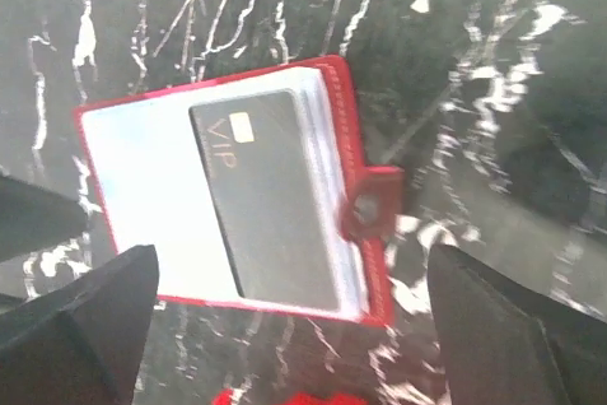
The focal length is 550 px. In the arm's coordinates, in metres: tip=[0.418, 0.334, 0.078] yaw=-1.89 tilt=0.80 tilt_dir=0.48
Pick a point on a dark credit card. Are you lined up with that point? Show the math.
Dark credit card: pixel (247, 127)
Where the gripper would land, going straight down: (389, 194)
Gap right in the picture ~ -0.054 m
Gap up in the picture ~ 0.019 m
Picture right, in the arm's axes = (cos(yaw), sin(yaw)) = (cos(-1.89), sin(-1.89)) = (-0.314, -0.949)
Picture up, in the arm's axes = (-sin(yaw), cos(yaw)) = (0.949, -0.314)
Move = gap right * picture right + gap up * picture up = -0.054 * (-0.314, -0.949) + 0.019 * (0.949, -0.314) = (0.035, 0.045) m
Target = tip + move = (0.418, 0.334) + (0.035, 0.045) = (0.453, 0.379) m
Length of the move = sqrt(0.035**2 + 0.045**2) = 0.057 m
Lined up (within 0.02 m)? 0.057 >= 0.02, so no
